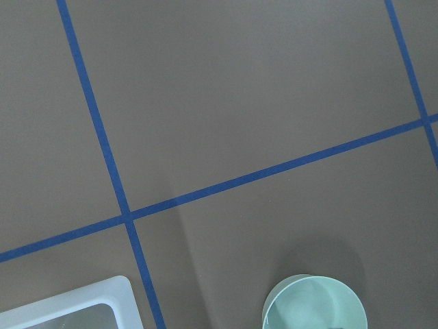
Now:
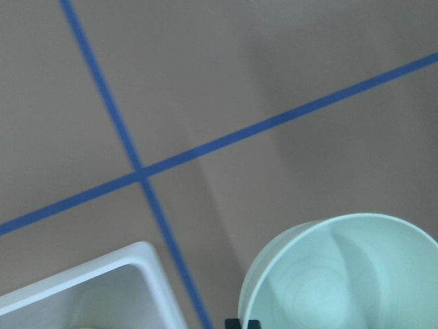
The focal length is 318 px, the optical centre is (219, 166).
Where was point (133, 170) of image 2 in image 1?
[121, 213]
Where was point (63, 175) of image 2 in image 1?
[60, 213]
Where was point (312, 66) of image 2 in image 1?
[285, 134]
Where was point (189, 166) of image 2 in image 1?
[169, 213]
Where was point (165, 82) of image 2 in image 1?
[156, 139]
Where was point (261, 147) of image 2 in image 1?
[234, 201]
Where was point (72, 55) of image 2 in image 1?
[78, 111]
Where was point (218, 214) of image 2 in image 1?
[191, 257]
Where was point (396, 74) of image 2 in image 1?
[360, 145]
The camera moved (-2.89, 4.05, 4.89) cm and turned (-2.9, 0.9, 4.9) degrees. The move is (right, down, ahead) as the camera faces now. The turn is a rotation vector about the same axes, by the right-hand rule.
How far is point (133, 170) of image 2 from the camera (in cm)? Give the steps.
In image 1: (121, 213)
Lens distortion: small
Corrected for the turn = (121, 213) rotated by (2.9, -0.9, -4.9) degrees = (120, 205)
Shift in y = 205 − 170 = 35 px
Pixels from centre = 205 − 166 = 39 px
Depth = (focal length × move down − pixels from centre × move ahead) ÷ shift = (318 × 4.05 − 39 × 4.89) ÷ 35 = (1287.9 − 190.71) ÷ 35 = 1097.19 ÷ 35 = 31.3 cm
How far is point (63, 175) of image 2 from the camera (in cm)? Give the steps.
In image 1: (60, 213)
Lens distortion: small
Corrected for the turn = (60, 213) rotated by (2.9, -0.9, -4.9) degrees = (59, 211)
Shift in y = 211 − 175 = 36 px
Pixels from centre = 211 − 166 = 45 px
Depth = (focal length × move down − pixels from centre × move ahead) ÷ shift = (318 × 4.05 − 45 × 4.89) ÷ 36 = (1287.9 − 220.05) ÷ 36 = 1067.85 ÷ 36 = 29.7 cm
